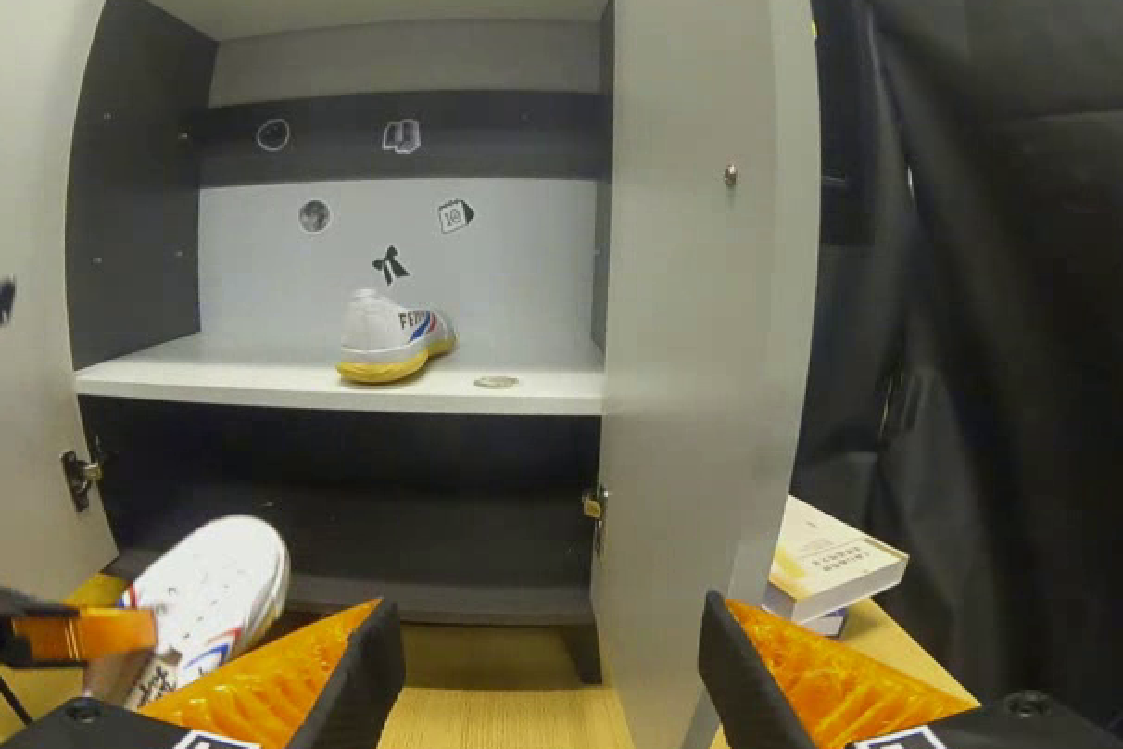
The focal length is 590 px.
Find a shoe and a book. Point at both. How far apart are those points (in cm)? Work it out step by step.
Shoe: pixel (395, 340), depth ≈ 41.8 cm
Book: pixel (832, 562), depth ≈ 57.0 cm
Gap in the image plane ≈ 50.5 cm
Depth gap = 57.0 - 41.8 = 15.2 cm
Distance = √(gap in the image plane² + depth gap²) = √(50.5² + 15.2²) = 52.7 cm
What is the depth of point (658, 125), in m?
0.275
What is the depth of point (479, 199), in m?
0.640
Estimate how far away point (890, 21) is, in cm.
82.1
